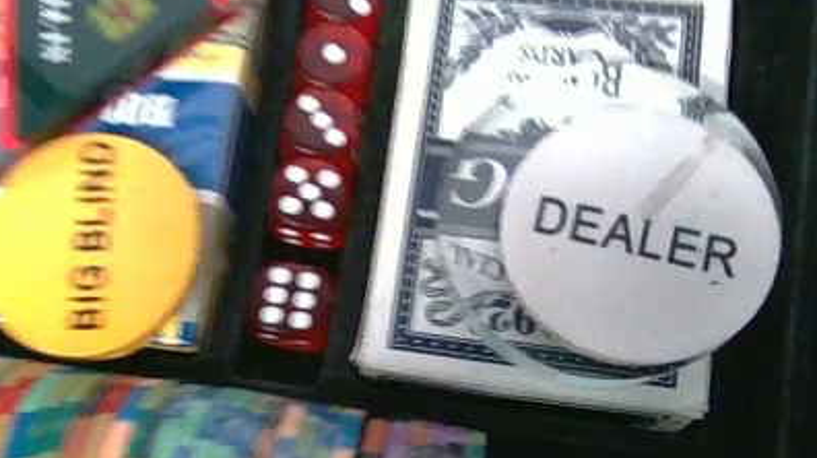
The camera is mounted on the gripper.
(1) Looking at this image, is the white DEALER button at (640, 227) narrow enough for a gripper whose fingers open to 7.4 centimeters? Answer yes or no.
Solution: yes
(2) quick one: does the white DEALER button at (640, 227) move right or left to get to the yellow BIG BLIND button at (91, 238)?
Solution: left
